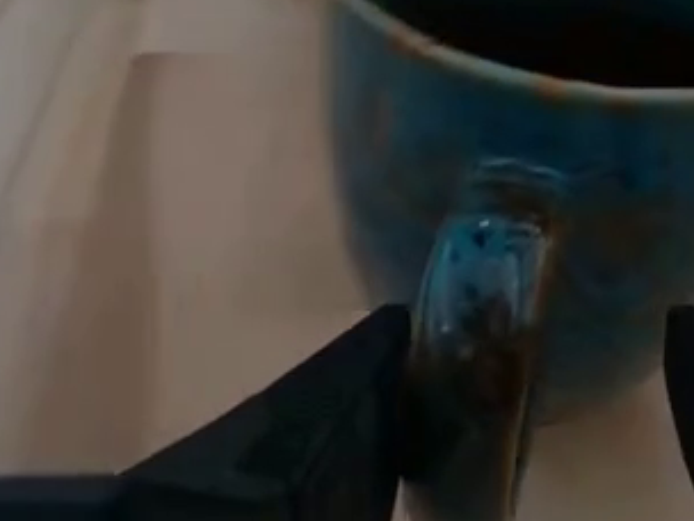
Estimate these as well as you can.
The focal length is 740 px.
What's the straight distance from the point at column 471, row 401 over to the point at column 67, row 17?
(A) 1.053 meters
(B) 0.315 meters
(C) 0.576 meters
(B)
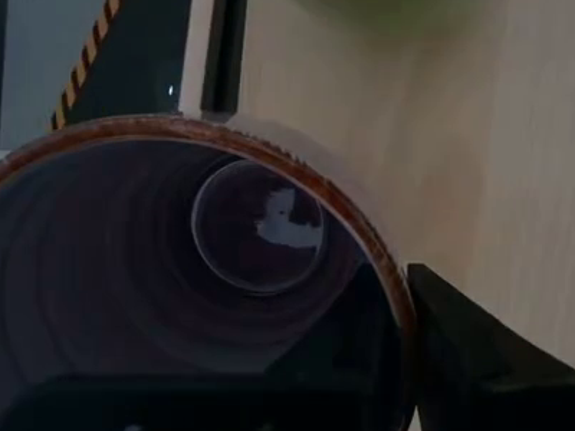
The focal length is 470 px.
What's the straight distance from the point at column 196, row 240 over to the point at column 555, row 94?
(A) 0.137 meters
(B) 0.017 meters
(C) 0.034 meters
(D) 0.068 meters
(A)
